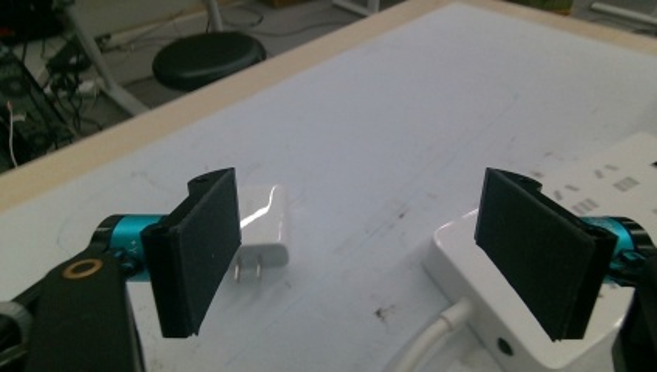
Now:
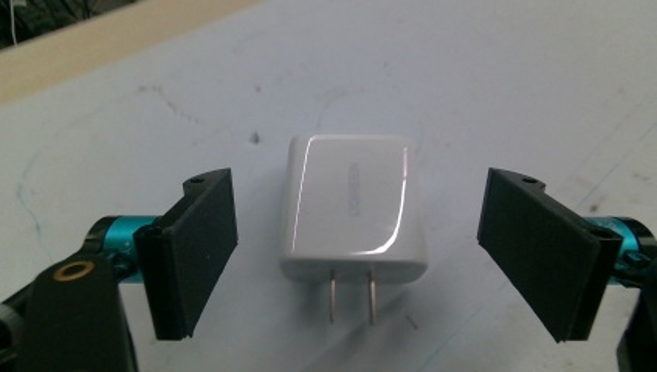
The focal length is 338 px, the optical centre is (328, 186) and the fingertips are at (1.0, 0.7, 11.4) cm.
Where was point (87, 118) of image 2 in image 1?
[99, 195]
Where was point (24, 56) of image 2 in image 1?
[55, 160]
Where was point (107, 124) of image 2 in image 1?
[112, 197]
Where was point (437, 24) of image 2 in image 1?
[320, 117]
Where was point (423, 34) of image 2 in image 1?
[311, 124]
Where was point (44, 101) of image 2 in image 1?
[70, 187]
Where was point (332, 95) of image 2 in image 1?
[252, 167]
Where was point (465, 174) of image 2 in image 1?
[327, 205]
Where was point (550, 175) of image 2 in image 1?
[377, 200]
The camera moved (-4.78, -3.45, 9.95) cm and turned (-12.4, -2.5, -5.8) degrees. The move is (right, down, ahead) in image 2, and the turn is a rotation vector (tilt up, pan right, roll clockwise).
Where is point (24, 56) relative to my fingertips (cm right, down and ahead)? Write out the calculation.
Match in image 1: (55, 160)
Lens distortion: small
With the camera's turn undone = (55, 160) rotated by (12.4, 2.5, 5.8) degrees = (74, 59)
Shift in x = 74 - 24 = 50 px
Pixels from centre = 74 - 328 = -254 px
Depth = (focal length * move right - pixels from centre * move ahead) / shift = (338 * (-4.78) - (-254) * 9.95) / 50 = (-1615.64 - (-2527.3)) / 50 = 911.66 / 50 = 18.2 cm
Right of the camera ≈ -16.6 cm
Down from the camera ≈ -7.1 cm
From the fingertips = (right, down, depth) - fingertips = (-16.6, -7.1, 18.2) - (1.0, 0.7, 11.4) = (-17.6, -7.8, 6.8) cm
Is that point where the fingertips would close? no
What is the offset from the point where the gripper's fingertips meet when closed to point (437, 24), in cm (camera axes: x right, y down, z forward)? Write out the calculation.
Match in image 1: (320, 117)
Lens distortion: small
With the camera's turn undone = (320, 117) rotated by (12.4, 2.5, 5.8) degrees = (346, 36)
Shift in x = 346 - 437 = -91 px
Pixels from centre = 346 - 328 = 18 px
Depth = (focal length * move right - pixels from centre * move ahead) / shift = (338 * (-4.78) - 18 * 9.95) / (-91) = (-1615.64 - 179.1) / (-91) = -1794.74 / (-91) = 19.7 cm
Right of the camera = (x - centre x) * depth / focal length = (437 - 328) * 19.7 / 338 = 6.4 cm
Down from the camera = (y - centre y) * depth / focal length = (24 - 186) * 19.7 / 338 = -9.4 cm
From the fingertips = (right, down, depth) - fingertips = (6.4, -9.4, 19.7) - (1.0, 0.7, 11.4) = (5.4, -10.1, 8.3) cm
Is that point where the fingertips would close? no
